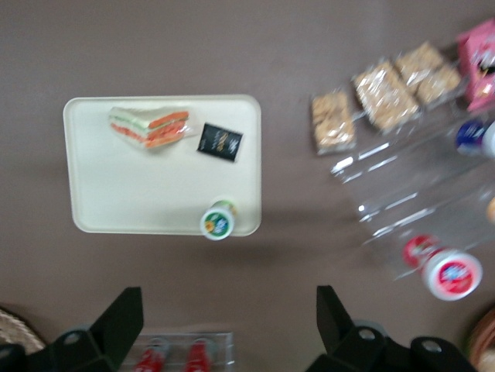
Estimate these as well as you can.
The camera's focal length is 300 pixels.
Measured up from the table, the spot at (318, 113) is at thirty-three millimetres.
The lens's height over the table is five hundred seventy millimetres.
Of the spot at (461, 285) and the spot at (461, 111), the spot at (461, 285) is higher.
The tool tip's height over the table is four hundred twenty-six millimetres.
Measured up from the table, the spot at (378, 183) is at zero millimetres.
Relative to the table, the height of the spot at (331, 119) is forty-four millimetres.
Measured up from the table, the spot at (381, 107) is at thirty-nine millimetres.
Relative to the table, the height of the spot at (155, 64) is zero millimetres.
